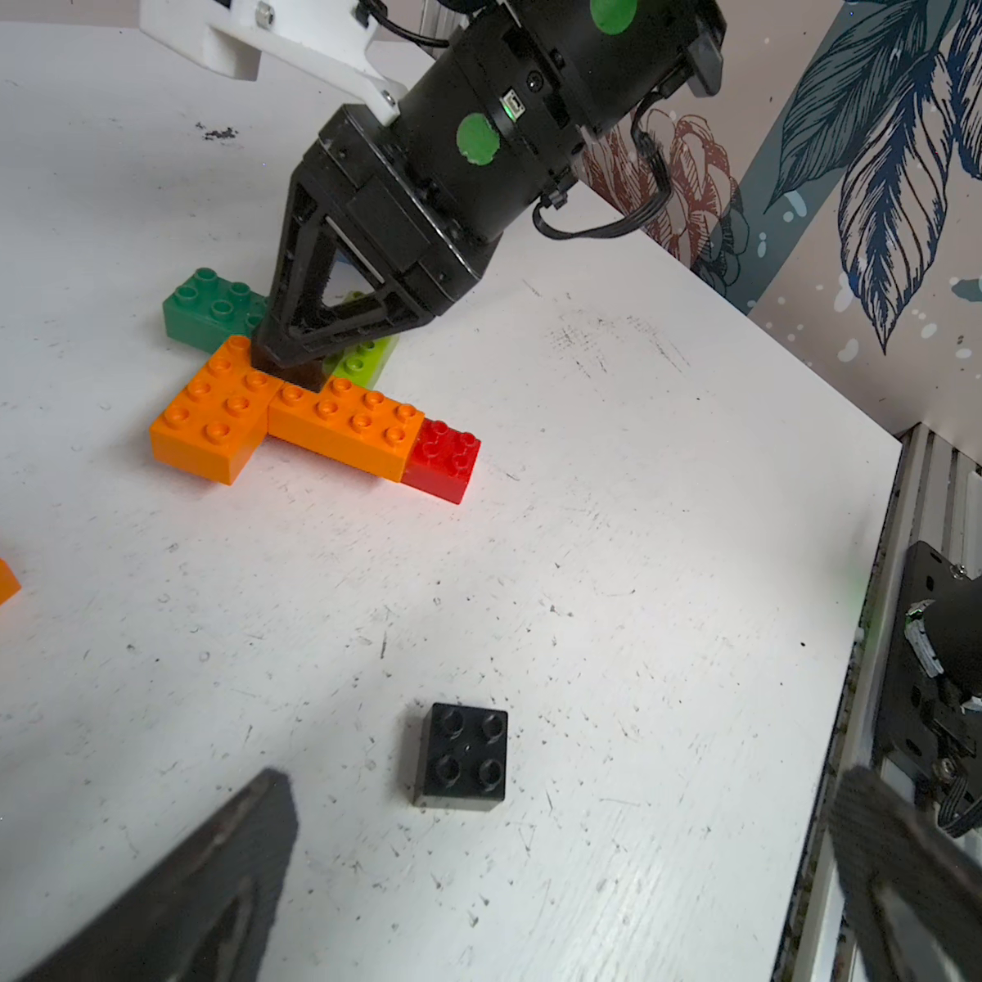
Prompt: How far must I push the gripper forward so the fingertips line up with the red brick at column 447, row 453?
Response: Roughly 188mm.

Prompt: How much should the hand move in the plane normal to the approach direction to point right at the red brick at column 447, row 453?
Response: Left by 57mm and down by 25mm.

